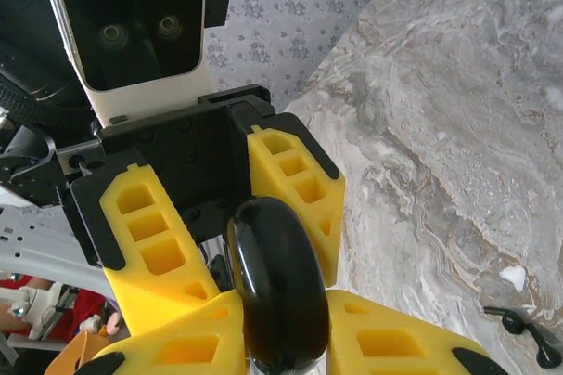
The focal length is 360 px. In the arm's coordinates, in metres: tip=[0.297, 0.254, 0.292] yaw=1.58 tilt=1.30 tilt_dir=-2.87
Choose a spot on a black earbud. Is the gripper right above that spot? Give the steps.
Black earbud: at (548, 357)
Spot straight below the gripper: (287, 310)
Gap right in the picture: about 0.006 m
Gap up in the picture: about 0.040 m (as if seen from straight overhead; perspective puts the point's pixel below the landing spot)
Picture right, in the arm's axes = (cos(yaw), sin(yaw)) = (cos(1.58), sin(1.58)) = (-0.009, 1.000)
Picture up, in the arm's axes = (-sin(yaw), cos(yaw)) = (-1.000, -0.009)
Move = gap right * picture right + gap up * picture up = 0.006 * (-0.009, 1.000) + 0.040 * (-1.000, -0.009) = (-0.040, 0.006) m
Goal = tip + move = (0.297, 0.254) + (-0.040, 0.006) = (0.257, 0.260) m
Length of the move = sqrt((-0.040)^2 + 0.006^2) = 0.040 m
Lined up (within 0.02 m)? 0.040 >= 0.02, so no
